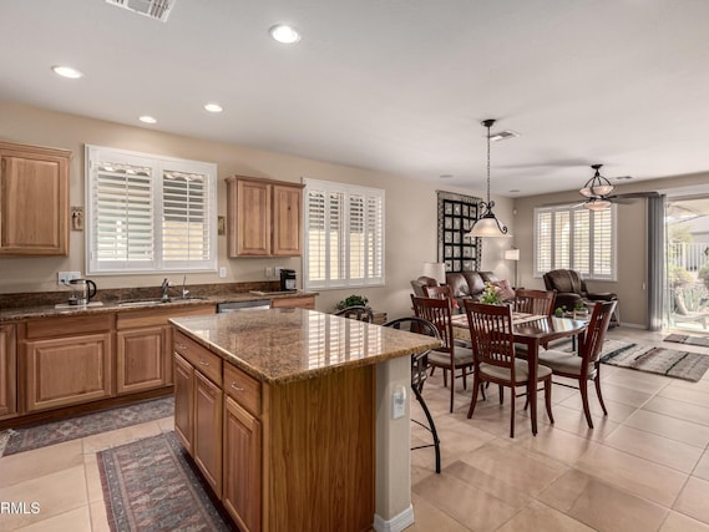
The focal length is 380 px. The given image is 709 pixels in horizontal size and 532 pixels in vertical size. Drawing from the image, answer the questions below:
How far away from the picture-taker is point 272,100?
3.37m

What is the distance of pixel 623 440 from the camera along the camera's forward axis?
9.64 feet

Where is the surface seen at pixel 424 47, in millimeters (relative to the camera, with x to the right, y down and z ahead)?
(458, -1431, 2517)

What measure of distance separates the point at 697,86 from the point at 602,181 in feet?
13.7

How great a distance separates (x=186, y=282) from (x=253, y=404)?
315cm

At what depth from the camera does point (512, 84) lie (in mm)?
3050

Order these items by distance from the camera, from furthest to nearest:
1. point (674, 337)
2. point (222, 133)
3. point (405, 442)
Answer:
point (674, 337) > point (222, 133) > point (405, 442)

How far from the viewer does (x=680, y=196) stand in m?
6.77

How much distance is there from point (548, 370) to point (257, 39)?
10.8ft

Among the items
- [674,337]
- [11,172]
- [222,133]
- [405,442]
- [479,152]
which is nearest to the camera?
[405,442]

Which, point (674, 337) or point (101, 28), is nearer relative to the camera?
point (101, 28)

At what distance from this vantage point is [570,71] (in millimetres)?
2851

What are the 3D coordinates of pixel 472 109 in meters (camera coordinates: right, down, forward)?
(1.10, -1.46, 3.58)

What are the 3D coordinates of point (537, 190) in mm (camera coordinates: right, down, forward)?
(3796, -1574, 7978)

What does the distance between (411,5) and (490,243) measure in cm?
706

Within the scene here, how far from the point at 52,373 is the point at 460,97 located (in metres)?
4.14

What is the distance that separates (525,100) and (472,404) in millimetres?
2682

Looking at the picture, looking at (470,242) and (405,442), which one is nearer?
(405,442)

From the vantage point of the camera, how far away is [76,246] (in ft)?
12.2

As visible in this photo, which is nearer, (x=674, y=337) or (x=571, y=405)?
(x=571, y=405)

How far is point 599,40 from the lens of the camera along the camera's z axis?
243 cm

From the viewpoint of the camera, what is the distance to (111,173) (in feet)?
12.8

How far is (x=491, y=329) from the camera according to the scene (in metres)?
3.11
